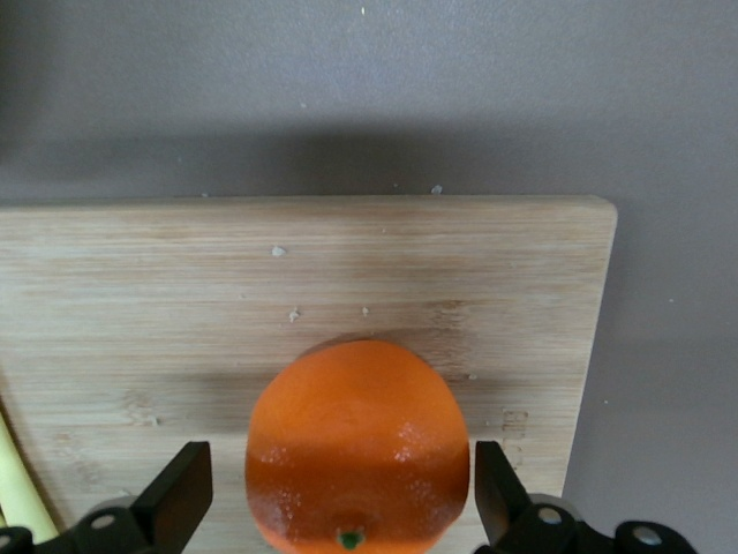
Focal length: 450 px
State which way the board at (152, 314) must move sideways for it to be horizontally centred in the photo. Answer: right
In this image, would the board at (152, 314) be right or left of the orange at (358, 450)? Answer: left
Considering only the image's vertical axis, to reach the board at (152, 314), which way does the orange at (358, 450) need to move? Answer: up
